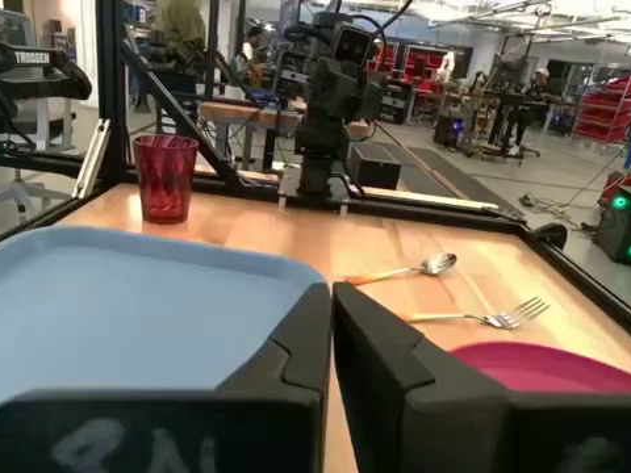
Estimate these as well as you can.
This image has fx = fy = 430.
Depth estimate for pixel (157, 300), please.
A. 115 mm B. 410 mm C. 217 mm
B
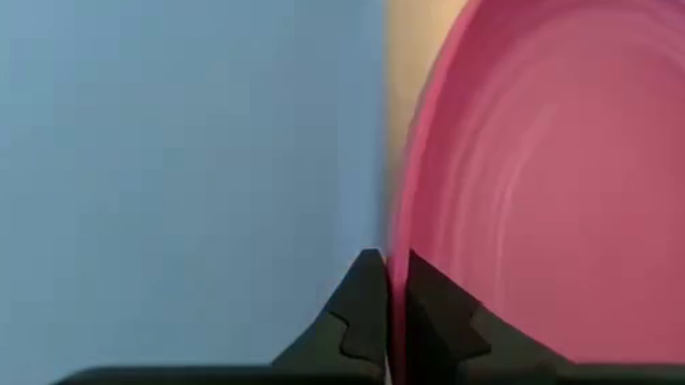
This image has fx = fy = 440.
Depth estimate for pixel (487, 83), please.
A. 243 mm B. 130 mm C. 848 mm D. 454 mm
B
